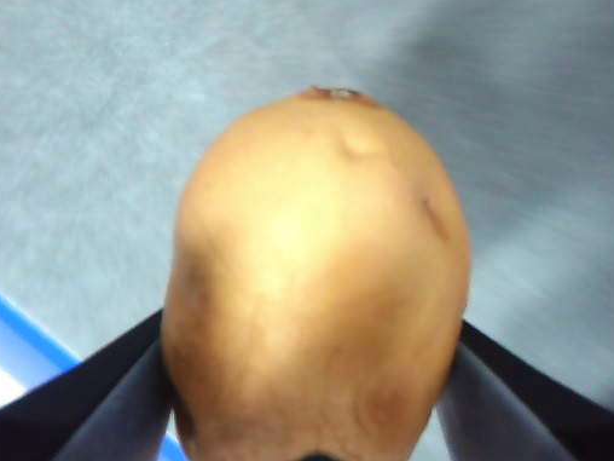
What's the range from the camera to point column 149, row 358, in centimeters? approx. 10.3 cm
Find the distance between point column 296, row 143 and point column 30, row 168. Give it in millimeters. approx. 150 mm
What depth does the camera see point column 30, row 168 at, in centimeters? approx. 19.9 cm
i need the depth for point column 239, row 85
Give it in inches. approx. 7.2 in
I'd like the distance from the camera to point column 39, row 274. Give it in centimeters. approx. 21.3 cm
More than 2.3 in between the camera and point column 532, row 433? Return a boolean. true
